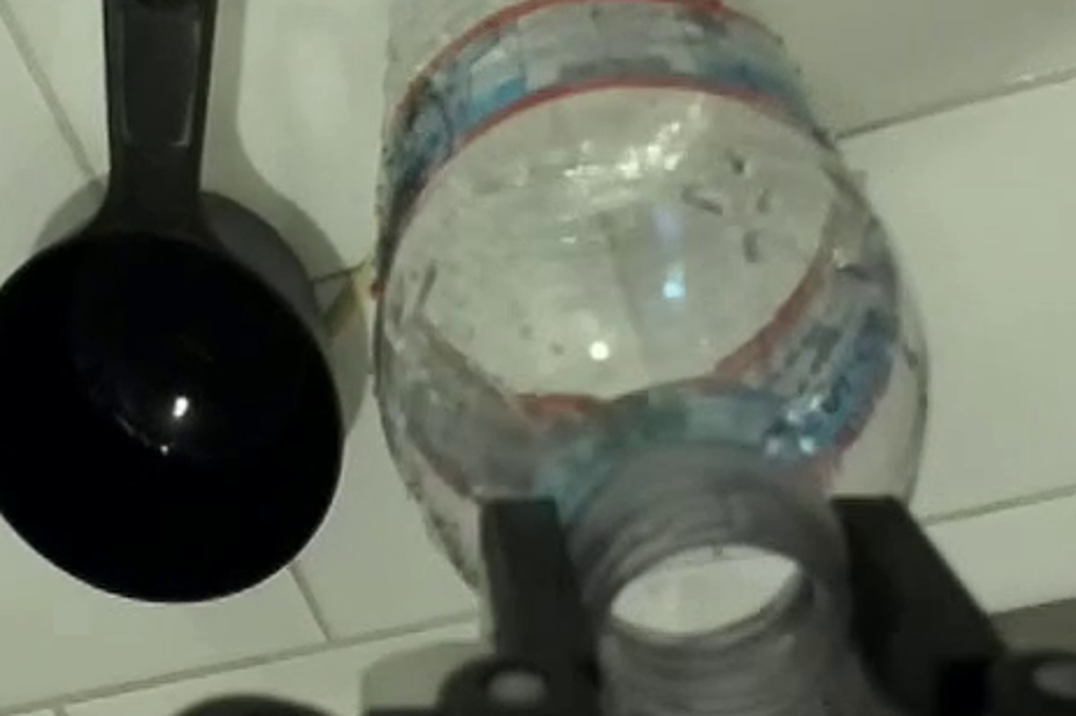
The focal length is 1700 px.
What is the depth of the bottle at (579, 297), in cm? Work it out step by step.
Actual size: about 6.1 cm
Opposite edges: (377, 305), (902, 286)
Size in the image = sqrt((902 - 377)^2 + (305 - 286)^2) = 525 px
Depth = focal length * actual size / size in the image = 1700 * 6.1 / 525 = 19.8 cm
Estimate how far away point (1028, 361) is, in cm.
40.9
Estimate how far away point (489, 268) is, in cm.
19.4
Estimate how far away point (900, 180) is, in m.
0.39
